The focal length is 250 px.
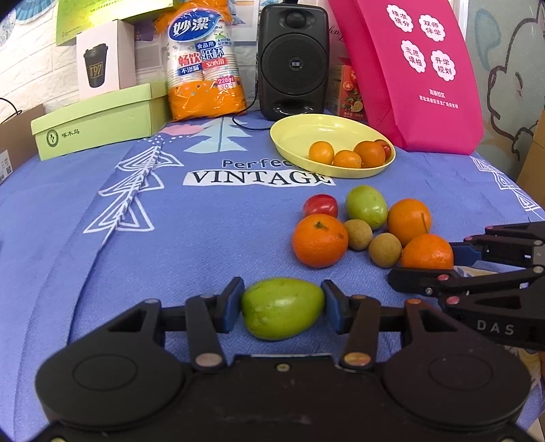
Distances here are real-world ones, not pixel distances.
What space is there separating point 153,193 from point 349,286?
0.21 metres

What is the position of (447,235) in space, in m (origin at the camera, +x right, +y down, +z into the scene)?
(0.167, 0.012, 0.217)

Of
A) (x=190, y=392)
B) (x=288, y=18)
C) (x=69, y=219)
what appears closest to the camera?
(x=190, y=392)

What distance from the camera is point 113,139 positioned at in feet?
1.16

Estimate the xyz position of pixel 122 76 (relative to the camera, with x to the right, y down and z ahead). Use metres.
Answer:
(-0.295, -0.275, 0.345)

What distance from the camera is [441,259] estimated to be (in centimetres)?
14.8

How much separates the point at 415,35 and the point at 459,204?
0.36 meters

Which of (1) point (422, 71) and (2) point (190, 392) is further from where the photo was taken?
(1) point (422, 71)

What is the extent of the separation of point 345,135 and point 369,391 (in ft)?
1.32

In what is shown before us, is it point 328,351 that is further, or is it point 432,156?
point 432,156

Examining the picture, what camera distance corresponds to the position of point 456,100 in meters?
0.39

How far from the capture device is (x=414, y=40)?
1.151 feet

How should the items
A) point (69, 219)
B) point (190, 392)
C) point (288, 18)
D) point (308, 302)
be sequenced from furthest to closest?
1. point (288, 18)
2. point (69, 219)
3. point (308, 302)
4. point (190, 392)

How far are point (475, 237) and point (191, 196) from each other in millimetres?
259

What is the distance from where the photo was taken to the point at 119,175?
0.881 ft

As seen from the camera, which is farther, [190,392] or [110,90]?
[110,90]

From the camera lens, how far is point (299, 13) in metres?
0.33

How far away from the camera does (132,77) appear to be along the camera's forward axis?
0.39 metres

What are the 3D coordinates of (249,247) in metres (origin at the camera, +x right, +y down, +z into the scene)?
(-0.025, 0.018, 0.197)

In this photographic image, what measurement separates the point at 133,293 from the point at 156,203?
0.358ft

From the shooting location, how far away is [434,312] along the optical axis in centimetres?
8.0

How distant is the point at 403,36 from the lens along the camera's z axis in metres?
0.34

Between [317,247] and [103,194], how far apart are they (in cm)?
24.0
